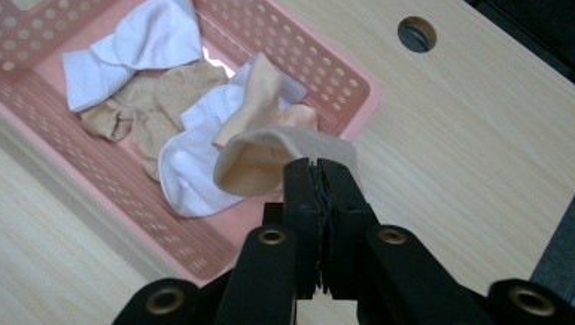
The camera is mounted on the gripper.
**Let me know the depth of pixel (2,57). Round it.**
29 cm.

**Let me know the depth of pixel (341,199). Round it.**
8 cm.

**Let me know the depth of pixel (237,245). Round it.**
30 cm.

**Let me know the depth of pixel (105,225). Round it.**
29 cm.

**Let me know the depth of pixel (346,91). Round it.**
30 cm.

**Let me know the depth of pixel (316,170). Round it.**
12 cm.

